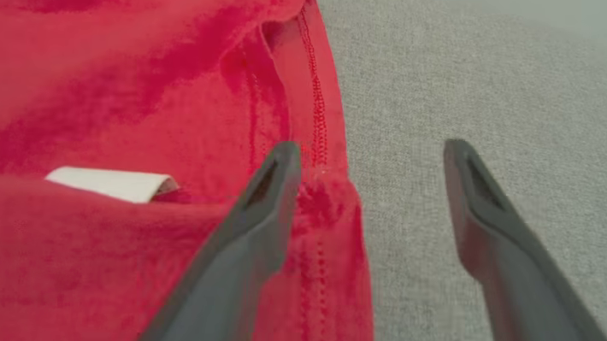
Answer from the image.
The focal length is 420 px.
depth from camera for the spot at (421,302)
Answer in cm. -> about 14.4 cm
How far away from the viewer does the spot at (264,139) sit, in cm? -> about 16.3 cm
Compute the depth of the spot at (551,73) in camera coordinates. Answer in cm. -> about 25.2 cm
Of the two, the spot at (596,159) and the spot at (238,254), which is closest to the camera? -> the spot at (238,254)
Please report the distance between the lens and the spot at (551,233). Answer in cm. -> about 17.1 cm
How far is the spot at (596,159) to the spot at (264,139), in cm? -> about 17.4 cm
